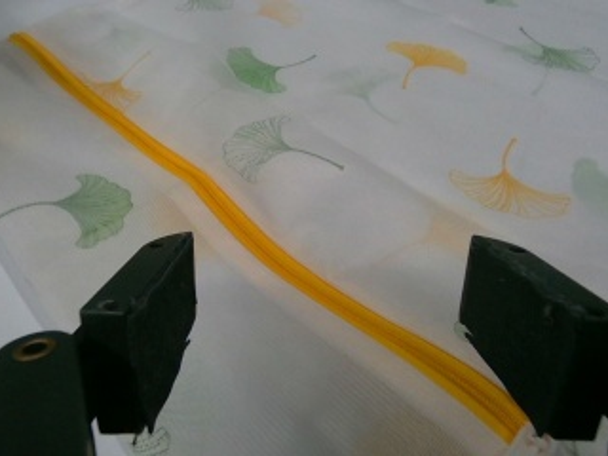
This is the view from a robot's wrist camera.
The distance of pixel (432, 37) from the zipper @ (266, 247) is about 21.7 centimetres.
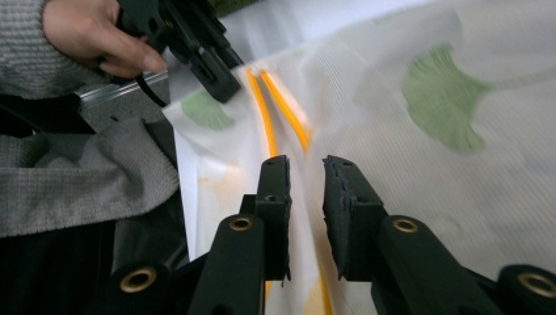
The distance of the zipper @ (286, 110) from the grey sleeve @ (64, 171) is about 26.3 centimetres.
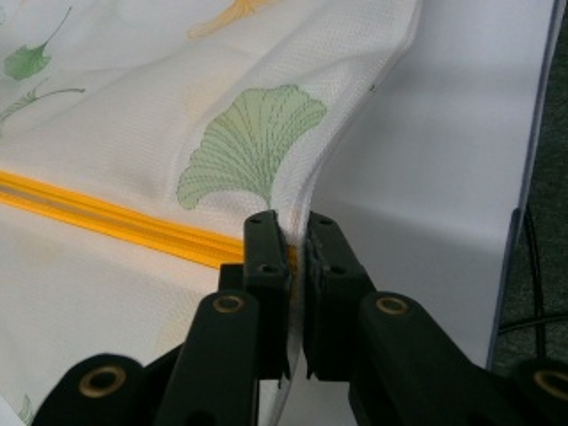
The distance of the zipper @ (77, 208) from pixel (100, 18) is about 13.9 centimetres.
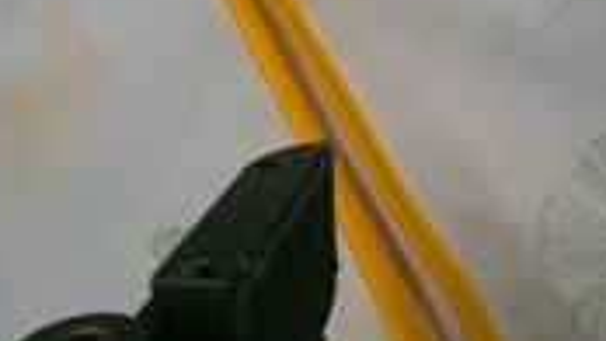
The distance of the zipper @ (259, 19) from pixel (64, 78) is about 5.0 centimetres.
